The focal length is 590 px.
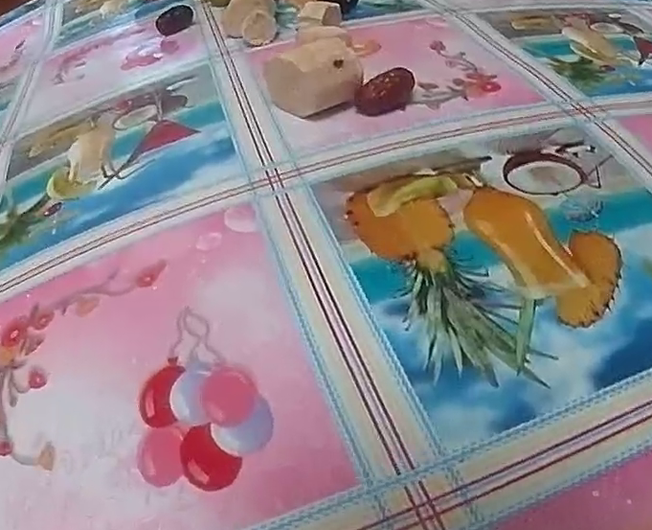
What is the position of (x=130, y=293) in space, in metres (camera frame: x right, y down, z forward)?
(-0.068, 0.007, 0.198)

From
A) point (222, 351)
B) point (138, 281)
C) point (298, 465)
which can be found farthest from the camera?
point (138, 281)

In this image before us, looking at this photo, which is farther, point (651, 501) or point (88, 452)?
point (88, 452)

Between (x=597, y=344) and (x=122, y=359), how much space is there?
143 millimetres

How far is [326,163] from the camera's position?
23.8 cm

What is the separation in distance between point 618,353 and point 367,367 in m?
0.071

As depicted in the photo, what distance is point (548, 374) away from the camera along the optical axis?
14.7 centimetres

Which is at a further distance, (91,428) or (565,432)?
(91,428)

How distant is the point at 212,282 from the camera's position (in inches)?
7.67

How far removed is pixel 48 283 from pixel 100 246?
25 mm

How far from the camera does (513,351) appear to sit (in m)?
0.155

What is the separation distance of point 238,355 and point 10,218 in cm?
16.5

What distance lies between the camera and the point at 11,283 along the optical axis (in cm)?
21.9

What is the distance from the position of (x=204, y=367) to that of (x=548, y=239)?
11.8 cm

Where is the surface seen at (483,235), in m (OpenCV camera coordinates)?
(0.052, -0.011, 0.194)

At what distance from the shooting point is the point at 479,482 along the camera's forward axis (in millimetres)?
128

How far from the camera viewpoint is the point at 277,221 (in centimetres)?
21.4

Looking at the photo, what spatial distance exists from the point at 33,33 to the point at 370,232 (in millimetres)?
489

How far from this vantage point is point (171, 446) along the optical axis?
0.492 ft

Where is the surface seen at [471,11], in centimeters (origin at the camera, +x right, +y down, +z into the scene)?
(8.4, -17.2, 35.8)

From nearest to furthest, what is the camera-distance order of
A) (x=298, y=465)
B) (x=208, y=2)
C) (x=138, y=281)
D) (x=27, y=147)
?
(x=298, y=465) → (x=138, y=281) → (x=27, y=147) → (x=208, y=2)

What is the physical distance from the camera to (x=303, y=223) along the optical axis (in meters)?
0.211

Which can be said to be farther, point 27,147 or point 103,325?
point 27,147
